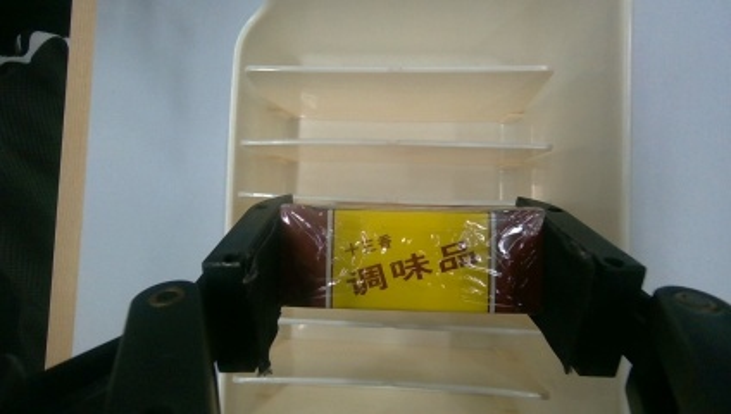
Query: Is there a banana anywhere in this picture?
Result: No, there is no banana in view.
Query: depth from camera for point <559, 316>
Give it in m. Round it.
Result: Roughly 0.08 m from the viewpoint.
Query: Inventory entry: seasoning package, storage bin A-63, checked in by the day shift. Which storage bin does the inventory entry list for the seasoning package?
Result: Bin A-63
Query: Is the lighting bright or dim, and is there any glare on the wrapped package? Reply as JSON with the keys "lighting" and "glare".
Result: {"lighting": "dim", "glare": true}
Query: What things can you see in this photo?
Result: I can see black gripper jaws, a yellow and dark red seasoning package, a cream rack with dividers, and a pale surface with a wood-coloured edge.
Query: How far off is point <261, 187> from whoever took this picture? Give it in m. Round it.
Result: It's 0.18 m away.
